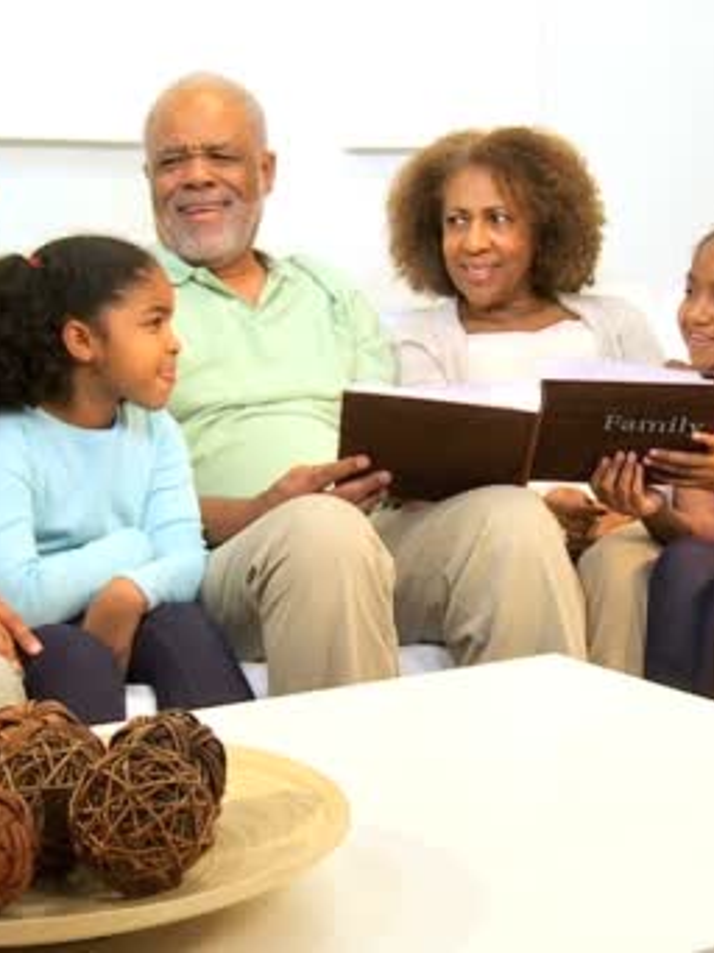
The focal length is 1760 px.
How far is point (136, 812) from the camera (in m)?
1.06
